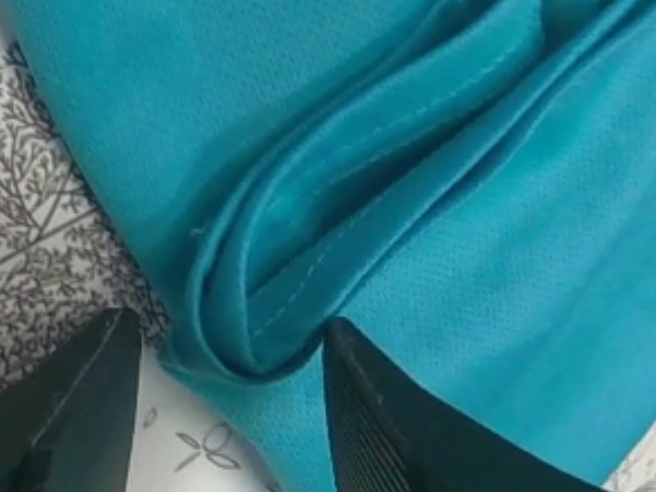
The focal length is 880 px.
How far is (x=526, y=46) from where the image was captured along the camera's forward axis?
0.168 meters

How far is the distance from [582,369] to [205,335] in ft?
0.464

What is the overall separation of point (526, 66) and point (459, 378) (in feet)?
0.228

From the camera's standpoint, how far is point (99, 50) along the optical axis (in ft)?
0.405

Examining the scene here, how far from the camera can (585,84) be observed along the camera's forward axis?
18.9cm

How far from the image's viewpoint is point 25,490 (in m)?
0.075

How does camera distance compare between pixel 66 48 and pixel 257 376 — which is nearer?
pixel 66 48

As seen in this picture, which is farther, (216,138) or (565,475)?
(216,138)

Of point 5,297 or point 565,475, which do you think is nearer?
point 565,475

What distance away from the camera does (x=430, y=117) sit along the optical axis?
16.2 centimetres

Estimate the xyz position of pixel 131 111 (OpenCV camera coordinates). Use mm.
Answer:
(-30, -21, 132)

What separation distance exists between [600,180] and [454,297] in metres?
0.048

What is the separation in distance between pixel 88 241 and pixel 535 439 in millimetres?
154

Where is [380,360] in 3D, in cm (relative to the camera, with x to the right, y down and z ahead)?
(0.7, 1.5, 11.8)

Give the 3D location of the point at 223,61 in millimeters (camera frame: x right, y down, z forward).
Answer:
(-17, -29, 138)

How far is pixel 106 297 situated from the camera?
0.151m

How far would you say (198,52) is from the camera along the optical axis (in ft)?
0.445

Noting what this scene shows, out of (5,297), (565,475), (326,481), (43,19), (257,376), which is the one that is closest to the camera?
(565,475)

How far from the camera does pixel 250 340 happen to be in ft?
0.517

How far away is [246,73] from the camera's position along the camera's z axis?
0.463ft

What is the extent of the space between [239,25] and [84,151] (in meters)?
0.031

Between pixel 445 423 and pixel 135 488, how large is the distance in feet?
0.308

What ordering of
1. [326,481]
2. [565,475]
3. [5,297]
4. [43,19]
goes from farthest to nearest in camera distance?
[326,481]
[5,297]
[43,19]
[565,475]
